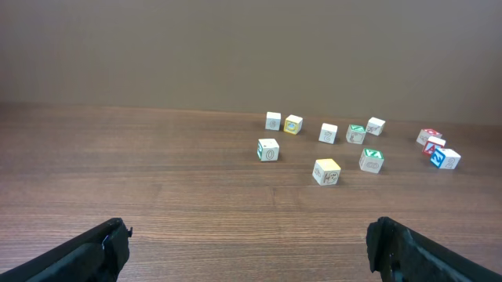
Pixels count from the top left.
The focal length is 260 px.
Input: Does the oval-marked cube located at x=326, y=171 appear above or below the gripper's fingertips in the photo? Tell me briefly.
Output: The oval-marked cube located at x=326, y=171 appears above the gripper's fingertips in the photo.
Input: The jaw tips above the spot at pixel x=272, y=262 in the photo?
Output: Yes.
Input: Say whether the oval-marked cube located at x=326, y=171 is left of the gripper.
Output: no
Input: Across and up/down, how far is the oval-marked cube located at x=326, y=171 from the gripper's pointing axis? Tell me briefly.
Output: Go 115 millimeters right and 142 millimeters down.
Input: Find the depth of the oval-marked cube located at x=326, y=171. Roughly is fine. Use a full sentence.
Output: The oval-marked cube located at x=326, y=171 appears at a camera distance of 393 millimeters.
